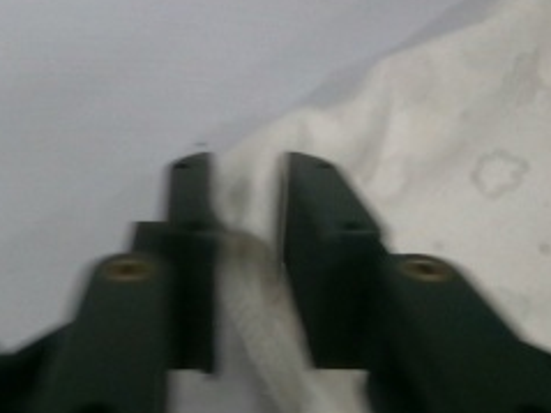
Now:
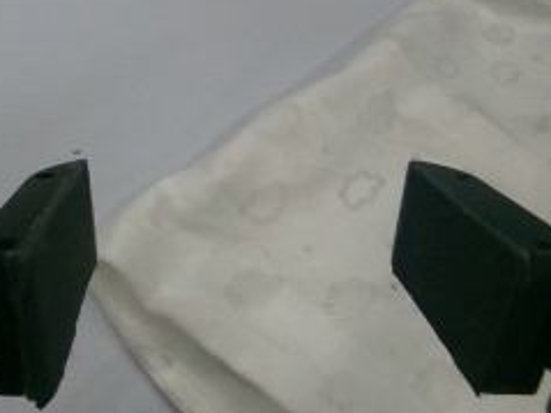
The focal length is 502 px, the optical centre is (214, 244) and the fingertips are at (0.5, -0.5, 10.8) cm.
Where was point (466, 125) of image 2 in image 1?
out of view
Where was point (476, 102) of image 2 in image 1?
out of view
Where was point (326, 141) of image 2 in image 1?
[465, 106]
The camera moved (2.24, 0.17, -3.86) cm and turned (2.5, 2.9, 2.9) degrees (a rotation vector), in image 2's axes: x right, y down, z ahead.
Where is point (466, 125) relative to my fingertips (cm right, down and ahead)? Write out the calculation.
In image 1: out of view, so can't triangulate
Estimated depth: about 22.0 cm
Right of the camera: about 11.2 cm
Down from the camera: about -5.3 cm
Offset = (right, down, depth) - fingertips = (11.2, -5.3, 22.0) - (0.5, -0.5, 10.8) = (10.7, -4.8, 11.2) cm
Is that point where the fingertips would close? no
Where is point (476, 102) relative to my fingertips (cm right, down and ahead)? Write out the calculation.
In image 1: out of view, so can't triangulate
Estimated depth: about 22.9 cm
Right of the camera = (x - centre x) * depth / focal length = (476 - 214) * 22.9 / 502 = 12.0 cm
Down from the camera = (y - centre y) * depth / focal length = (102 - 244) * 22.9 / 502 = -6.5 cm
Offset = (right, down, depth) - fingertips = (12.0, -6.5, 22.9) - (0.5, -0.5, 10.8) = (11.5, -6.0, 12.1) cm
Is that point where the fingertips would close? no
